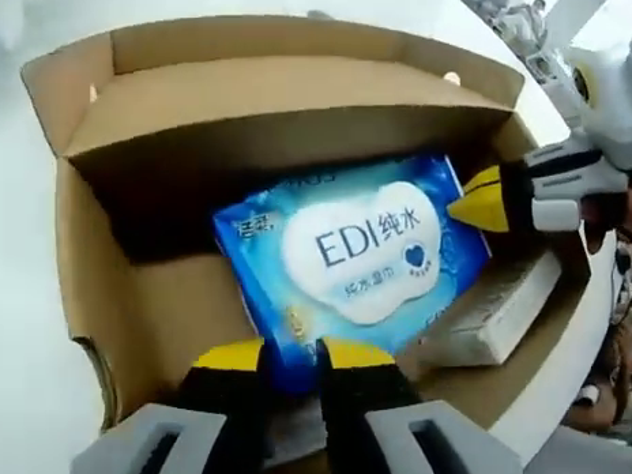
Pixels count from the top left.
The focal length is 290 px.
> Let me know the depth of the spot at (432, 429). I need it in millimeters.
55 millimeters
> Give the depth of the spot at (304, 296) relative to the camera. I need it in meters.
0.140 meters
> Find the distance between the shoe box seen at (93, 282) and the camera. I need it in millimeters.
75 millimeters
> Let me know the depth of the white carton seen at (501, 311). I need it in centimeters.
13.6 centimeters
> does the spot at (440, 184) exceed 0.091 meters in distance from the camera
Yes
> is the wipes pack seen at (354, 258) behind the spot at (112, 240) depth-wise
Yes
